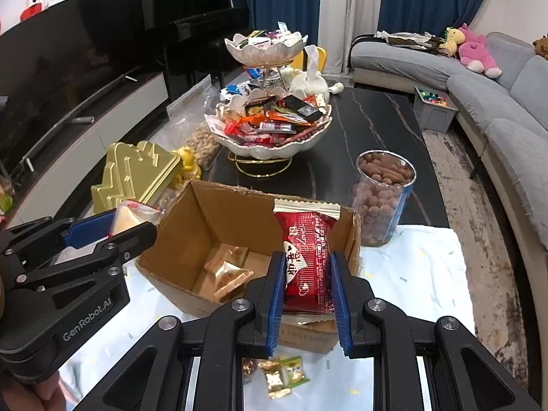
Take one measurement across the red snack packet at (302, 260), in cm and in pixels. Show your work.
True size ~ 5.3 cm
Edge pixels: (299, 312), (307, 202)
Size in pixels = sqrt((307 - 299)**2 + (312 - 202)**2) = 110 px
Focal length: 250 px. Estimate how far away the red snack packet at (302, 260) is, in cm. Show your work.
Distance = focal length * true size / size in pixels = 250 * 5.3 / 110 = 12.0 cm
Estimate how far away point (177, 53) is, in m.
1.405
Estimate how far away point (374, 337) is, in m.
0.064
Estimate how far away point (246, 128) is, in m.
0.500
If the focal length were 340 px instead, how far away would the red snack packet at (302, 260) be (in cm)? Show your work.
Distance = focal length * true size / size in pixels = 340 * 5.3 / 110 = 16.4 cm
